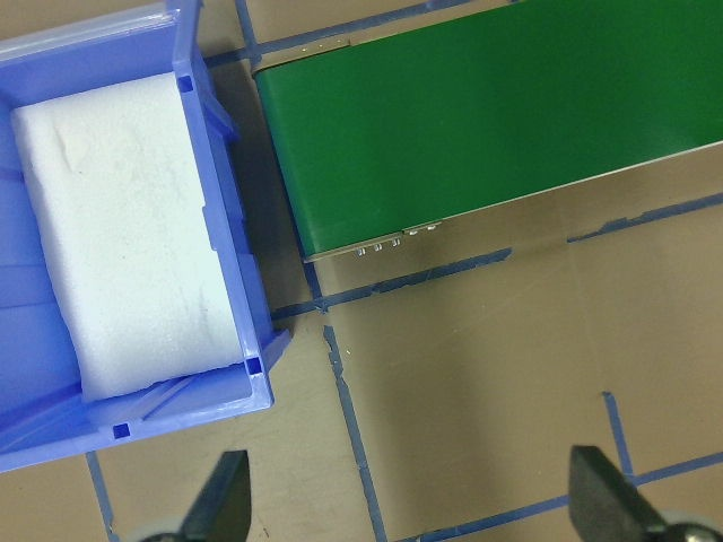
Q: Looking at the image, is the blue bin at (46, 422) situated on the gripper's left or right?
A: left
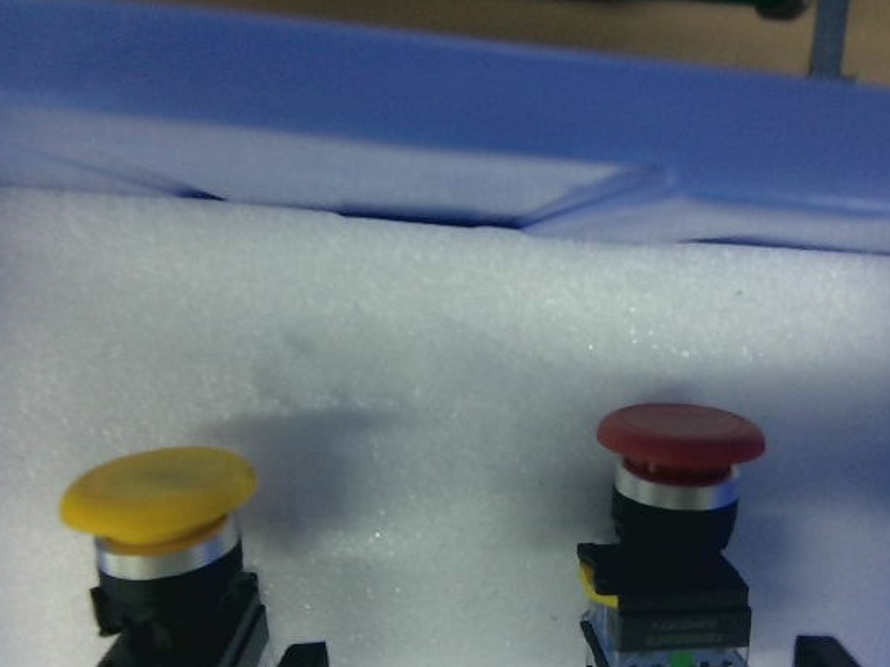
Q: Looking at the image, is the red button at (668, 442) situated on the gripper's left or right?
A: right
